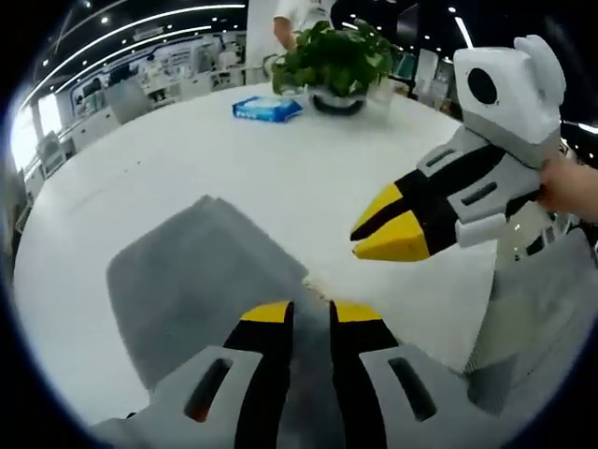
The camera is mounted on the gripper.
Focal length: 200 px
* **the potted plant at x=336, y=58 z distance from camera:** 14.8 in
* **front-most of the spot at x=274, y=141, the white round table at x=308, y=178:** the white round table at x=308, y=178
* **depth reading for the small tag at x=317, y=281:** 7.0 in
